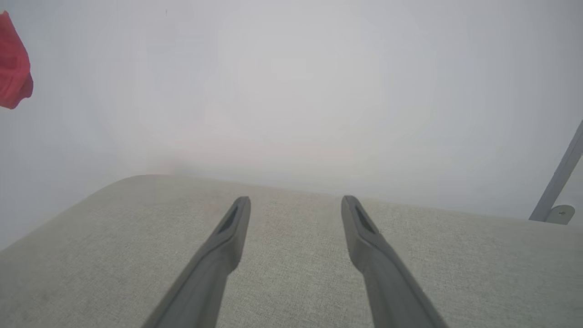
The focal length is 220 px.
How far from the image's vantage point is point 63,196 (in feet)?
2.740

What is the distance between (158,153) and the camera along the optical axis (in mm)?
728

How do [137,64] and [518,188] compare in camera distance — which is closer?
[518,188]

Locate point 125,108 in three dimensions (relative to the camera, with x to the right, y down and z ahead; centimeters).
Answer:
(-50.9, -17.1, 68.2)

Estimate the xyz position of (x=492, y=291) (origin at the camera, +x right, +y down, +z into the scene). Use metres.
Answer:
(0.209, 0.133, 0.222)

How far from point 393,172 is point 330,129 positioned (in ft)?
0.564

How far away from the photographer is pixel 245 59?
482 mm

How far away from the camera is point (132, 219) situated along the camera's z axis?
0.404 m

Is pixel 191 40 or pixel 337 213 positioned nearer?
pixel 337 213

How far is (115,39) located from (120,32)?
0.034 m

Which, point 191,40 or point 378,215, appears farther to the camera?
point 191,40

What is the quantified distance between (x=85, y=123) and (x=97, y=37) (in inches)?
11.33

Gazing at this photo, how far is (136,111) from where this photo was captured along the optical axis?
0.679 m

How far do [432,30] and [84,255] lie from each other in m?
0.662

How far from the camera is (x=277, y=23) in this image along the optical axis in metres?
0.427

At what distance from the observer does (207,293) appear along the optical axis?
0.064 meters

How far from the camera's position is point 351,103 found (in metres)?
0.459

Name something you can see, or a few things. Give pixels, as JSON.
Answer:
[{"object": "garment", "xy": [13, 68]}, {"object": "grey metal strut", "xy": [558, 182]}]
